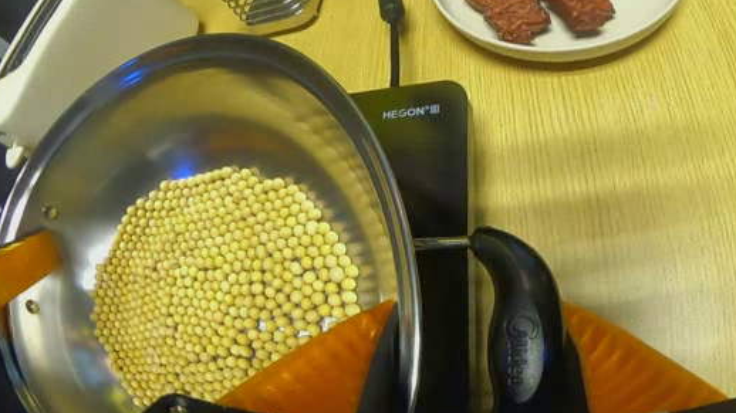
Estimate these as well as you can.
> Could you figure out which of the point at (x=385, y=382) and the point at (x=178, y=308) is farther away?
the point at (x=178, y=308)
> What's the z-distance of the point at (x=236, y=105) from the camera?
23 centimetres
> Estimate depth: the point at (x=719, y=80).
22 centimetres
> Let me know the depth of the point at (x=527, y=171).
27 centimetres
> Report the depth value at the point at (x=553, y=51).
25 centimetres
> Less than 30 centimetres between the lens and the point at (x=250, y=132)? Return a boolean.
true
